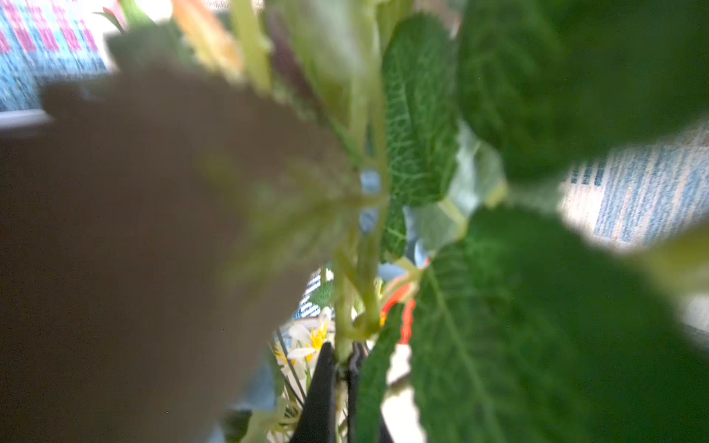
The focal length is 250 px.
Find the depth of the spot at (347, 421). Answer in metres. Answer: Maybe 0.077 metres.
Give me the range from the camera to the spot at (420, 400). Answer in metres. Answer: Estimated at 0.055 metres.
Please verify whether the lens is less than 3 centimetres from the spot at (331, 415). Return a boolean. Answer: False
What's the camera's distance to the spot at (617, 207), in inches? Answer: 15.6 inches, roughly.
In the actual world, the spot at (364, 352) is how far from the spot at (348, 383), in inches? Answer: Looks like 0.4 inches.
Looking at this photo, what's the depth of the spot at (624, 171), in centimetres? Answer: Maybe 37.9 centimetres.
